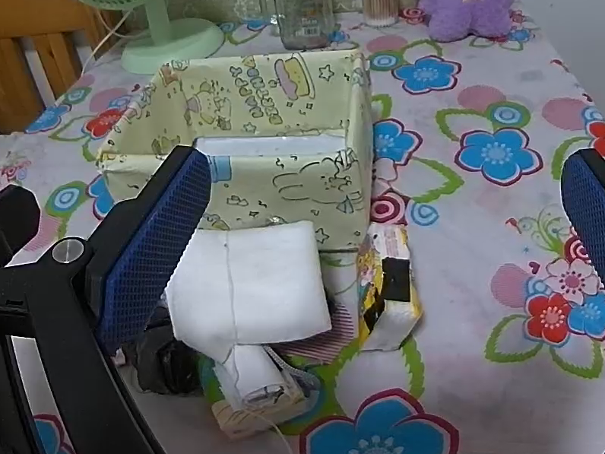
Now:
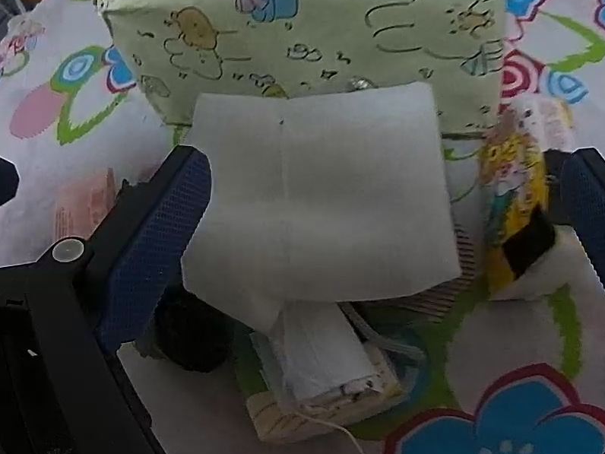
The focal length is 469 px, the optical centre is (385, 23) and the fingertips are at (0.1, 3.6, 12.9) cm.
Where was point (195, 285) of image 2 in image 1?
[179, 335]
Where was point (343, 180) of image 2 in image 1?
[263, 276]
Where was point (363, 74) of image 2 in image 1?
[275, 213]
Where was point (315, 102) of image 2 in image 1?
[245, 233]
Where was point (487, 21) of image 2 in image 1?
[347, 182]
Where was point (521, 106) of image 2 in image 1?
[372, 232]
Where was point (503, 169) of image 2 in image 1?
[364, 270]
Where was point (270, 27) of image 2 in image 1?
[215, 186]
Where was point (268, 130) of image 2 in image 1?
[217, 248]
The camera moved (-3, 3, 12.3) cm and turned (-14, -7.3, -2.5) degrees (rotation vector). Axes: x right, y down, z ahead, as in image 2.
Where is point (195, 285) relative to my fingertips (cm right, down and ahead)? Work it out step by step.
Same point in image 1: (179, 335)
Lens distortion: too large to triangulate
Estimated depth ≈ 12.3 cm
Right of the camera ≈ -6.0 cm
Down from the camera ≈ 8.3 cm
From the fingertips = (right, down, depth) − fingertips = (-6.0, 8.3, 12.3) − (0.1, 3.6, 12.9) = (-6.1, 4.7, -0.6) cm
Between the fingers? no
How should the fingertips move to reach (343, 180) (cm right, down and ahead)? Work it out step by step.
Same point in image 1: (263, 276)
Lens distortion: too large to triangulate
Estimated depth ≈ 13.9 cm
Right of the camera ≈ -1.3 cm
Down from the camera ≈ 4.9 cm
From the fingertips = (right, down, depth) − fingertips = (-1.3, 4.9, 13.9) − (0.1, 3.6, 12.9) = (-1.4, 1.3, 1.0) cm
Between the fingers? maybe
